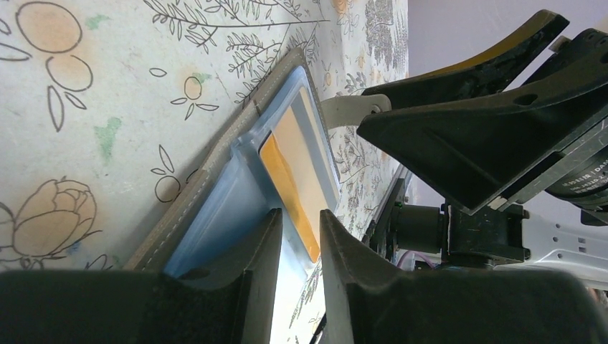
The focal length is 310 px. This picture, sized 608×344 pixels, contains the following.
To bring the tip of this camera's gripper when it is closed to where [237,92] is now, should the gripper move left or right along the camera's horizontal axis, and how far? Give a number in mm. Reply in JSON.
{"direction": "left", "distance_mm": 27}

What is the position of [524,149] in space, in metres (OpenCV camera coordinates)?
(0.110, -0.013, 0.154)

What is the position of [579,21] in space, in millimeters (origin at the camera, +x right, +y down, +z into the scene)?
(447, -250, 499)

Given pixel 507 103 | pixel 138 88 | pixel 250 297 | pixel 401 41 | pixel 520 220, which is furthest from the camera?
pixel 401 41

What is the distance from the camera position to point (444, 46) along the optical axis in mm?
581

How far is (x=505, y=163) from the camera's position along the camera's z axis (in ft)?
0.525

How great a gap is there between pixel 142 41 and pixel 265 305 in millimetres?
88

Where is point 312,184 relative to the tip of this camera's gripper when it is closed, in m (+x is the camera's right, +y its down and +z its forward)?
(0.006, -0.014, 0.024)

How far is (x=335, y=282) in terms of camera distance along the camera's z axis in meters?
0.086

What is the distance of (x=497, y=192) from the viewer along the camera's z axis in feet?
0.537

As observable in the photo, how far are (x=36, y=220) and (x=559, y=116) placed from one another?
196mm

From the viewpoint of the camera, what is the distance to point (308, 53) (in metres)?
0.190

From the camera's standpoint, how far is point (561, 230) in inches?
13.80

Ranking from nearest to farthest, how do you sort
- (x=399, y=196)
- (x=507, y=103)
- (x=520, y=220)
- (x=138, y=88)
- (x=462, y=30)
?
(x=138, y=88), (x=507, y=103), (x=520, y=220), (x=399, y=196), (x=462, y=30)

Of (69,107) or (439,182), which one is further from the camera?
(439,182)

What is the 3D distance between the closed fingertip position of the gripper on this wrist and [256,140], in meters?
0.045

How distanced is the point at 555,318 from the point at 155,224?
0.099 m

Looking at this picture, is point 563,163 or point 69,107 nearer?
point 69,107

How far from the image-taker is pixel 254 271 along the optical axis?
0.075 m

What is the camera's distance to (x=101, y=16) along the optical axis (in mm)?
79

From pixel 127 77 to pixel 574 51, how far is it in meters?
0.210

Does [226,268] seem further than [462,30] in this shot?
No

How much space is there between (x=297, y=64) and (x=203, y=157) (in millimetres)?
87

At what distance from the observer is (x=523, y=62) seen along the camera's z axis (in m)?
0.182

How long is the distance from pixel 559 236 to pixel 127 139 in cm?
43.6

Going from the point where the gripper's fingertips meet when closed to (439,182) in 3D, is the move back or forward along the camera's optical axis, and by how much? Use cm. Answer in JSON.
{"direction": "forward", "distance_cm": 2.6}

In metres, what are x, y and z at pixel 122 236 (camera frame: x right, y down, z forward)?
(-0.052, 0.017, 0.087)
